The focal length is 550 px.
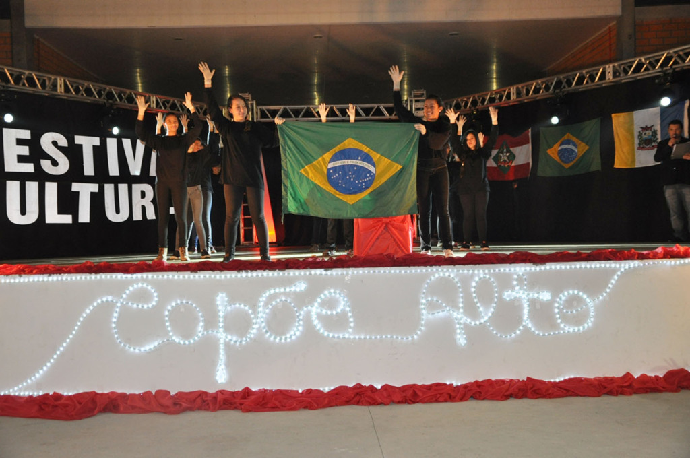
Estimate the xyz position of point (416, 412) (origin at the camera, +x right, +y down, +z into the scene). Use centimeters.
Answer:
(37, 96, 287)

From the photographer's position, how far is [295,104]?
15.9 metres

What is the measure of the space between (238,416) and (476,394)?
4.31ft

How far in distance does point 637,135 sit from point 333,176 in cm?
665

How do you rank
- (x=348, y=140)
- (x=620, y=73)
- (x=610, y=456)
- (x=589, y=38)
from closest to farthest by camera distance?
(x=610, y=456) < (x=348, y=140) < (x=620, y=73) < (x=589, y=38)

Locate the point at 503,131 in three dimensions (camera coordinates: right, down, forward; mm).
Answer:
(3340, -2064, 11578)

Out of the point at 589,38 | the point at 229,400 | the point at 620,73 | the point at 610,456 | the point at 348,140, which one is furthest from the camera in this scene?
the point at 589,38

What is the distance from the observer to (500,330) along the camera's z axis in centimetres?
336

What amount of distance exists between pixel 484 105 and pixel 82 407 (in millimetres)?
9887

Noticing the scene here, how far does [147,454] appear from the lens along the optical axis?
2.35m

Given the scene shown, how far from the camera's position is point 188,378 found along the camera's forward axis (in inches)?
126

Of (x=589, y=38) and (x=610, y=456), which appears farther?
(x=589, y=38)

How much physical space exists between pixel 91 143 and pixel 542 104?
27.4 feet

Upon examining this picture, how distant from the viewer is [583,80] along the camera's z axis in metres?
9.77

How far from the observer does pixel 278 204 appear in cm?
1252

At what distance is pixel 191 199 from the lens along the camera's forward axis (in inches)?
267

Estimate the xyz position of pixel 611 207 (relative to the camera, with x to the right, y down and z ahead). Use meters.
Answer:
(4.65, -0.38, 9.59)

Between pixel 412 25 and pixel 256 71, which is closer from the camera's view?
pixel 412 25

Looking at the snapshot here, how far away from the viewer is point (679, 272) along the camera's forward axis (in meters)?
3.49

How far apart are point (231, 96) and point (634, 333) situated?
3709mm

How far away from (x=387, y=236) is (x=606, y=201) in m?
5.87

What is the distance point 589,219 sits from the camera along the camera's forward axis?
32.8 feet

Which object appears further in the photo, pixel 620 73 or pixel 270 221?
pixel 270 221
